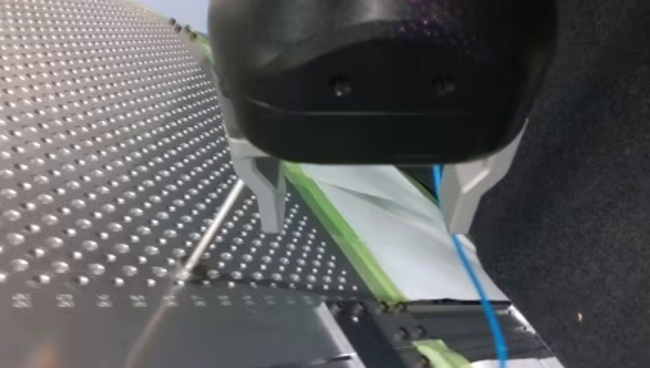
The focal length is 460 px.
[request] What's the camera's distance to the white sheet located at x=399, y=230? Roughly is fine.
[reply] 65 cm
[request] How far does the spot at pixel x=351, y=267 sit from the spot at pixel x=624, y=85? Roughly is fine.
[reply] 50 cm
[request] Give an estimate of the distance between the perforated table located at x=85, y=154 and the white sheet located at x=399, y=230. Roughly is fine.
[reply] 41 cm
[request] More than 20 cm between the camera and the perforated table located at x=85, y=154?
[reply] yes
